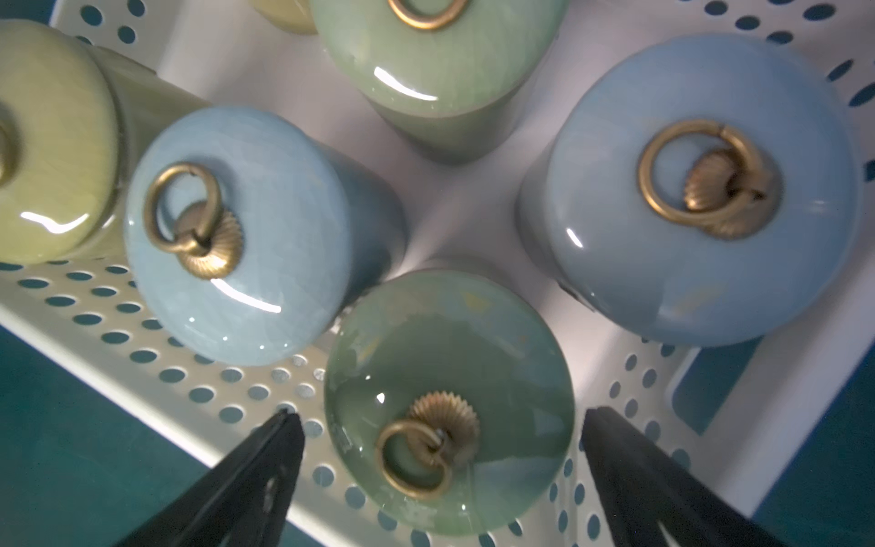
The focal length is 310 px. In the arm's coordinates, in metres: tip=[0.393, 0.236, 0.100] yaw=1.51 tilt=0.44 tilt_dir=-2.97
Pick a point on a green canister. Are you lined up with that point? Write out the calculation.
Green canister: pixel (450, 379)
Where the gripper would land: (453, 438)
Offset right in the image ≈ 0.000 m
Offset up in the image ≈ 0.020 m
Image right, in the arm's axes = (cos(yaw), sin(yaw)) = (cos(1.51), sin(1.51)) = (0.061, 0.998)
Image up, in the arm's axes = (-sin(yaw), cos(yaw)) = (-0.998, 0.061)
Move = offset right * image right + offset up * image up = 0.000 * (0.061, 0.998) + 0.020 * (-0.998, 0.061) = (-0.020, 0.001) m
Goal = tip + move = (0.393, 0.236) + (-0.020, 0.001) = (0.373, 0.237) m
Distance to move = sqrt((-0.020)^2 + 0.001^2) = 0.02002 m
Lined up (within 0.02 m)? 0.02002 >= 0.02, so no
